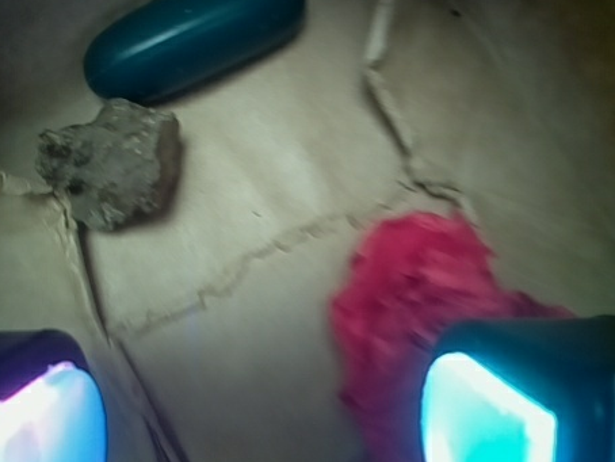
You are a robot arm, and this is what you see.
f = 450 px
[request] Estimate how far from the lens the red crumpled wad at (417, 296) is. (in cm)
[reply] 10.4 cm
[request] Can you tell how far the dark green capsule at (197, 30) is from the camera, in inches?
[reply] 4.8 in
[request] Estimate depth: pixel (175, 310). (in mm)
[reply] 125 mm
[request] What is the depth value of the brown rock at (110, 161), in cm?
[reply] 10.7 cm
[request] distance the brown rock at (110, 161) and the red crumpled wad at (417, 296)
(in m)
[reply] 0.081 m
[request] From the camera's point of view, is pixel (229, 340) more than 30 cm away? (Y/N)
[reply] N
